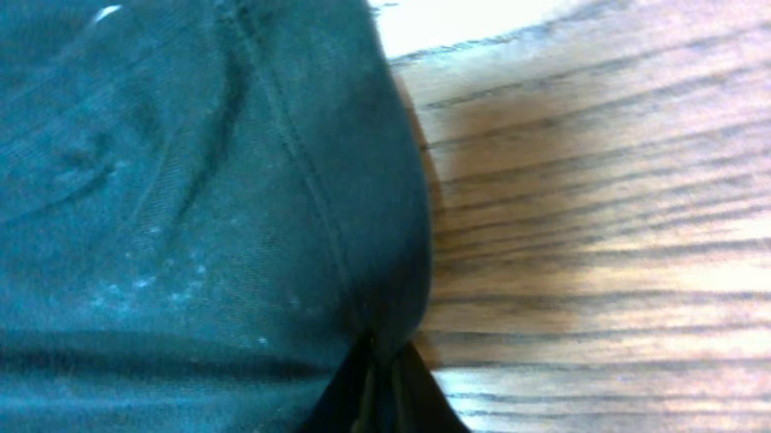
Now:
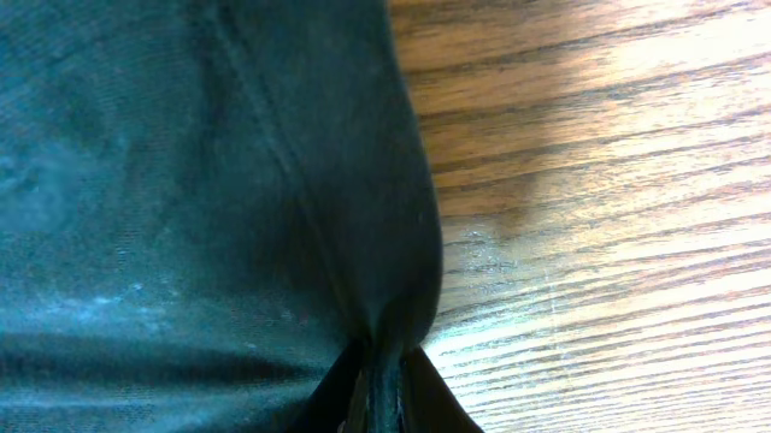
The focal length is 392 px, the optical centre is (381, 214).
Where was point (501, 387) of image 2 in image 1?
out of view
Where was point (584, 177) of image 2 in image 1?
[642, 420]
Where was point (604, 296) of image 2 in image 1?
out of view
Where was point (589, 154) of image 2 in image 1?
[646, 405]
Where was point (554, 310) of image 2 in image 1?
out of view
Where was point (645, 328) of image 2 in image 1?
out of view
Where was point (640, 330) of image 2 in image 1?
out of view
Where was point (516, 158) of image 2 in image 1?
[586, 400]
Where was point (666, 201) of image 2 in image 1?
out of view
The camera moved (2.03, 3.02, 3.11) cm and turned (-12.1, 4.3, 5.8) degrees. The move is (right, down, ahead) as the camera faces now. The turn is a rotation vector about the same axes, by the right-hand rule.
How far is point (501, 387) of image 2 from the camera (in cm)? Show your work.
In image 1: out of view, so can't triangulate
Estimated depth ~ 10.3 cm
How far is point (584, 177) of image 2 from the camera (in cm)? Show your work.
In image 1: (642, 420)
Lens distortion: small
Corrected for the turn = (642, 420) rotated by (12.1, -4.3, -5.8) degrees = (598, 295)
Parallax in y = 295 - 177 = 118 px
Pixels from centre = 295 - 214 = 81 px
Depth = (focal length * move down - pixels from centre * move ahead) / parallax = (392 * 3.02 - 81 * 3.11) / 118 = (1183.84 - 251.91) / 118 = 931.93 / 118 = 7.9 cm
